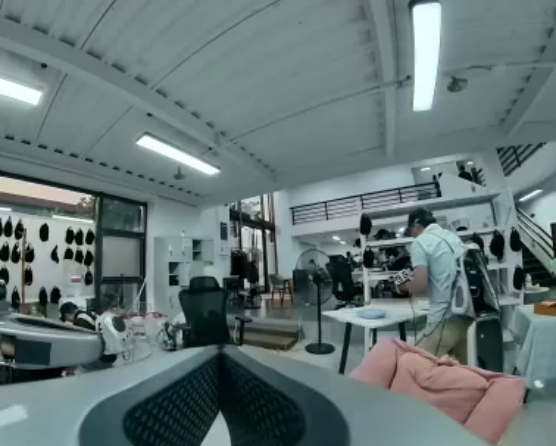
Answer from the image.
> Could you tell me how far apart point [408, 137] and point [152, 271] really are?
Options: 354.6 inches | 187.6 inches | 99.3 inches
187.6 inches
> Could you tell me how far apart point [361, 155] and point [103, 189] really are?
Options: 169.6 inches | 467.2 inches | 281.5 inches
169.6 inches
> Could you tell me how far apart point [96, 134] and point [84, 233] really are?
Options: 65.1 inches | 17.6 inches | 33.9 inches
65.1 inches
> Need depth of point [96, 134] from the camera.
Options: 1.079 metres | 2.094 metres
2.094 metres
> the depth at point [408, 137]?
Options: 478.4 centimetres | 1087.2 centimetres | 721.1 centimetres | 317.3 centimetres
317.3 centimetres
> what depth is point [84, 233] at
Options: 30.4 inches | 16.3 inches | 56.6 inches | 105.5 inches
105.5 inches
